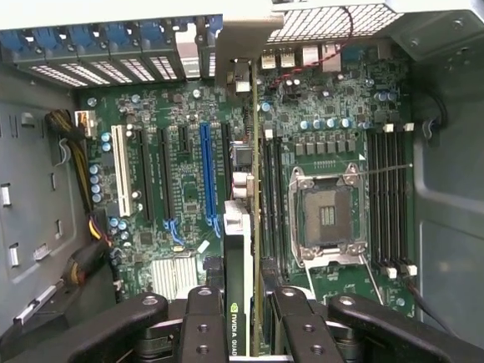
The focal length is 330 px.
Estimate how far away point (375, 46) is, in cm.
30.0
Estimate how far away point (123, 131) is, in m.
0.307
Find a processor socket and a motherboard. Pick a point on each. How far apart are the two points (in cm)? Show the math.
Processor socket: pixel (327, 214), depth: about 33.0 cm
Motherboard: pixel (336, 229), depth: about 33.0 cm
Difference across the image: about 1.8 cm
Depth difference = 33.0 - 33.0 = 0.0 cm
Distance = sqrt(difference across the image^2 + depth difference^2) = sqrt(1.8^2 + 0.0^2) = 1.8 cm
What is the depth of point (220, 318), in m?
0.090
